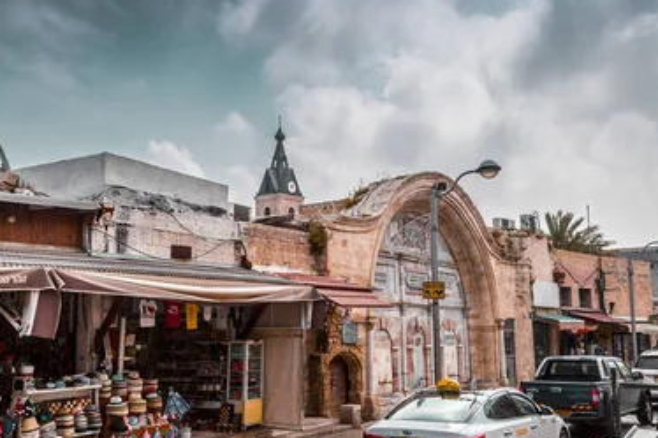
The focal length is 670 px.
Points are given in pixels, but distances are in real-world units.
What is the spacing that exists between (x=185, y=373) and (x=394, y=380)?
655 cm

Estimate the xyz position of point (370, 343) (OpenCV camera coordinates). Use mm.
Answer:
(1048, 3172, 16760)

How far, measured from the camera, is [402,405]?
377 inches

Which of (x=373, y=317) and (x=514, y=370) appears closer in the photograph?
(x=373, y=317)

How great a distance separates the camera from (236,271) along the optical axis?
1285cm

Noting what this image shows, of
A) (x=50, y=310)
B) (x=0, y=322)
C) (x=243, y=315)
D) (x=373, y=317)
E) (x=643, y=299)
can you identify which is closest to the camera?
(x=50, y=310)

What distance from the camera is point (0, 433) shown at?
872 centimetres

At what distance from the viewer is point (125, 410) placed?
10158 millimetres

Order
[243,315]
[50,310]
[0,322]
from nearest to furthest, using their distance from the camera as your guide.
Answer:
[50,310] < [0,322] < [243,315]

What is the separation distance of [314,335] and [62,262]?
275 inches

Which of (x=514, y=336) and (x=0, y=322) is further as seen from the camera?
(x=514, y=336)

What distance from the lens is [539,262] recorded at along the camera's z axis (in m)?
26.4

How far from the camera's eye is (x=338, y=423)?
1523 centimetres

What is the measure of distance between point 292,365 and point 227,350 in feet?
4.45

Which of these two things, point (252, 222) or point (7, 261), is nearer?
point (7, 261)

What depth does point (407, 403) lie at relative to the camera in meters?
9.60

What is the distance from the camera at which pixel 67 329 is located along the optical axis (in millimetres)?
11023

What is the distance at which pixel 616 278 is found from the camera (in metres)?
31.9

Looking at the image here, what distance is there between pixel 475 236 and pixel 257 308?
33.7 feet

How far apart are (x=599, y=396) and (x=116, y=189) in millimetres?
10360

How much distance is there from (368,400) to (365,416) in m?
0.39

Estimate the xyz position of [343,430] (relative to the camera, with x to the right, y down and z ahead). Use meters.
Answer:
(0.33, 4.67, 14.60)

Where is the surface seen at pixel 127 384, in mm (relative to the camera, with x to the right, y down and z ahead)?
(-3180, 2619, 10502)
